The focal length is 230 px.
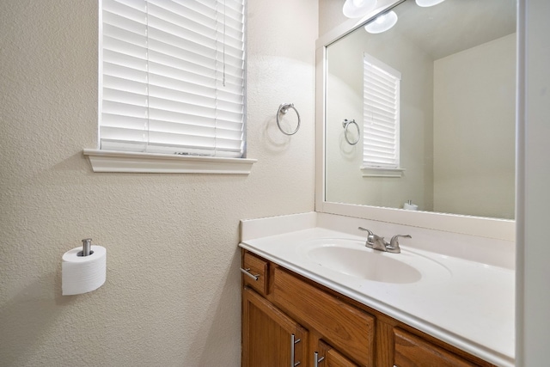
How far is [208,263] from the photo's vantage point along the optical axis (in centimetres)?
107

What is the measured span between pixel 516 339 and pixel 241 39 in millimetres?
1389

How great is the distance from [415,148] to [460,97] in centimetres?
26

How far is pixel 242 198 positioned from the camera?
117 centimetres

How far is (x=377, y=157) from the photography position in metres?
1.30

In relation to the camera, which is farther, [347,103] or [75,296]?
[347,103]

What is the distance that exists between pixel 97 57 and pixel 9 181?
50cm

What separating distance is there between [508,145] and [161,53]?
54.6 inches

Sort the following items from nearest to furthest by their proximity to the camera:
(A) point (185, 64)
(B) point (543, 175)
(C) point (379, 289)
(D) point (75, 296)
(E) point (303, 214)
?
(B) point (543, 175) → (C) point (379, 289) → (D) point (75, 296) → (A) point (185, 64) → (E) point (303, 214)

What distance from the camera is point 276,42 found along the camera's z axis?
127 cm

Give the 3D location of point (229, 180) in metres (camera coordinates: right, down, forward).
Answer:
(-0.22, -0.02, 1.12)

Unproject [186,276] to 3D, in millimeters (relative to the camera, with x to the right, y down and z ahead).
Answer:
(-388, 409, 1012)

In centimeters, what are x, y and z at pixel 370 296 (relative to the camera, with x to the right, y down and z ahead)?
(25, 30, 61)

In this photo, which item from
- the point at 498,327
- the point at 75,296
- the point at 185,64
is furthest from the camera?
the point at 185,64

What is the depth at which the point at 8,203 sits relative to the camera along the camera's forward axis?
0.70m

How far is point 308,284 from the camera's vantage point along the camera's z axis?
2.59 feet

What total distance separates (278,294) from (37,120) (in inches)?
40.2

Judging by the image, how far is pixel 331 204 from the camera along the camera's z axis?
1.38 metres

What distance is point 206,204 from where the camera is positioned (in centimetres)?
106

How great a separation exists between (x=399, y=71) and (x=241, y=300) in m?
1.43

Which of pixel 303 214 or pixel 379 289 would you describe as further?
pixel 303 214

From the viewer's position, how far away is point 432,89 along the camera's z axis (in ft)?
3.46
